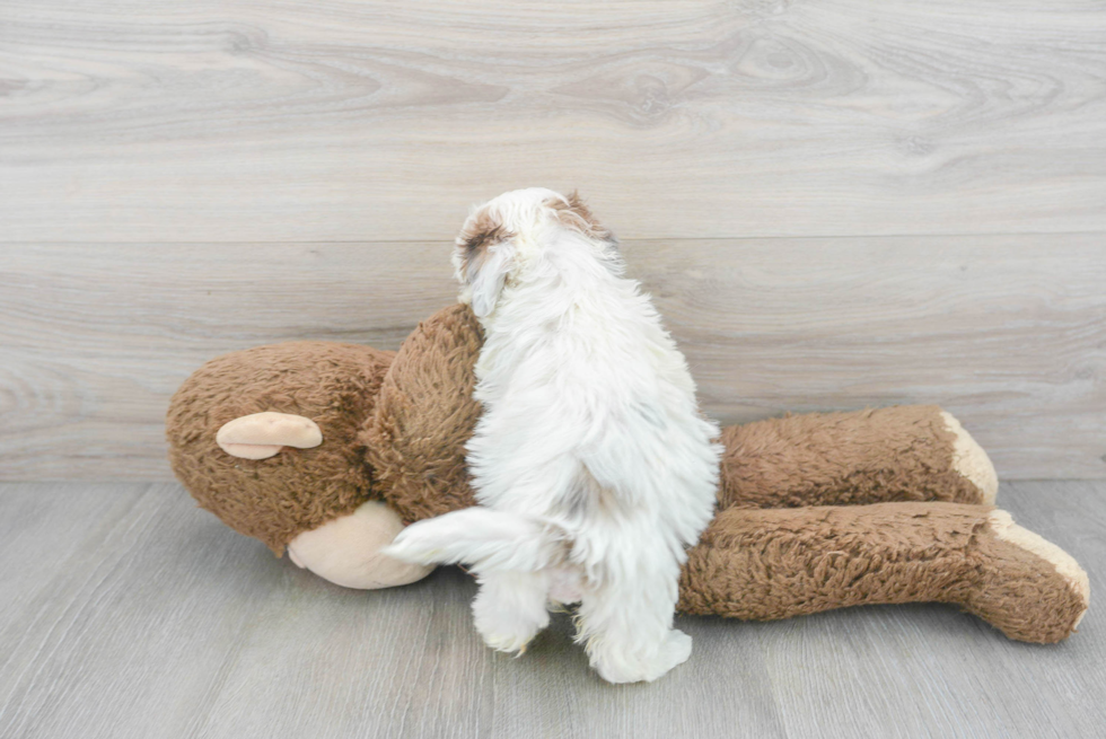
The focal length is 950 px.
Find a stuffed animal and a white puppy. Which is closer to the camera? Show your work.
Stuffed animal: pixel (749, 562), depth ~ 66.6 cm
White puppy: pixel (572, 441), depth ~ 58.4 cm
Compare the depths: 58.4 < 66.6
Closer: white puppy
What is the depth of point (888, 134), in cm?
76.4
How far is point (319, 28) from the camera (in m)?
0.74
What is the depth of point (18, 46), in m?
0.76
